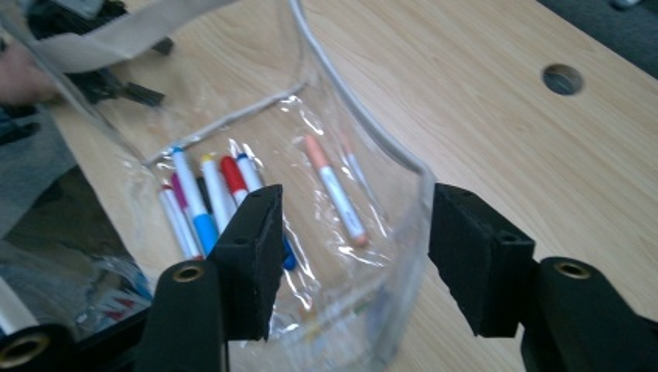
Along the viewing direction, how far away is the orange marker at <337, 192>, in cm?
34.4 cm
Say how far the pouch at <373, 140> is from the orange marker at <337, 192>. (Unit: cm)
8.0 cm
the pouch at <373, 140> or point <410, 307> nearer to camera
point <410, 307>
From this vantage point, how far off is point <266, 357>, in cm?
29.4 cm
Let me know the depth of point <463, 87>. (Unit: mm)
408 mm
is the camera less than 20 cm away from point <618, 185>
nope
